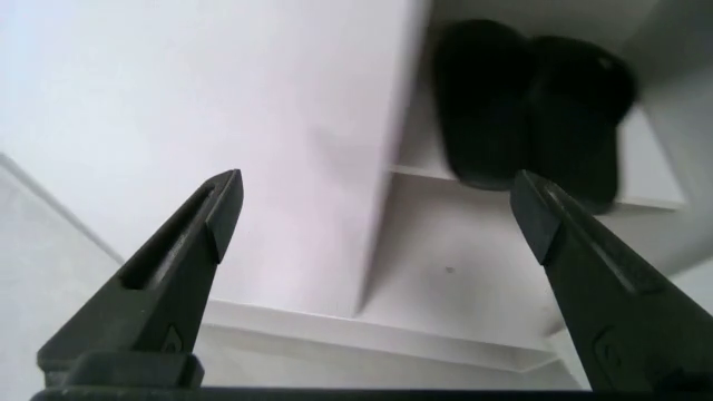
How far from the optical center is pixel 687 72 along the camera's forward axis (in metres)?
0.321

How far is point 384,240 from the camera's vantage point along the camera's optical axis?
1.647ft

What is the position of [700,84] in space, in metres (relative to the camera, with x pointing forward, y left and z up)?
(0.308, -0.296, 0.099)

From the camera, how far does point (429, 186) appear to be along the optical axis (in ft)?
1.776

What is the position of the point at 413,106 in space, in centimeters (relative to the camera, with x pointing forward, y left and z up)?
(36.1, -5.9, 9.3)

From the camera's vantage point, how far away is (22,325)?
0.575 m

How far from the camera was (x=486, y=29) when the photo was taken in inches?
14.51

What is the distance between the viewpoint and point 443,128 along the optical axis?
0.329 metres

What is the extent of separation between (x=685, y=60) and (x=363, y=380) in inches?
20.59

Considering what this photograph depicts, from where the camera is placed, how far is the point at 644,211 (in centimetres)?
34.7

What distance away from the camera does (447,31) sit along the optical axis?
0.384 meters
